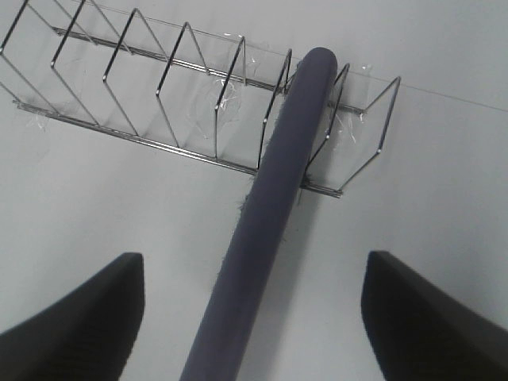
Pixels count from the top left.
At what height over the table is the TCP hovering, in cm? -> About 22.6cm.
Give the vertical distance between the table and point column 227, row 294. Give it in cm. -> About 12.2cm.
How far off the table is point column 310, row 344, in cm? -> About 0.0cm.
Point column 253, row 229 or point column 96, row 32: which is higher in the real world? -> Point column 253, row 229.
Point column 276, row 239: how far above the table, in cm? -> About 11.0cm.
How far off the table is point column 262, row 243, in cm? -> About 11.5cm.
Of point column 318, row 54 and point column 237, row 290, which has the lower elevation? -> Point column 318, row 54.
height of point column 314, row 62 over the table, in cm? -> About 9.4cm.
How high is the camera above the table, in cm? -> About 35.0cm.
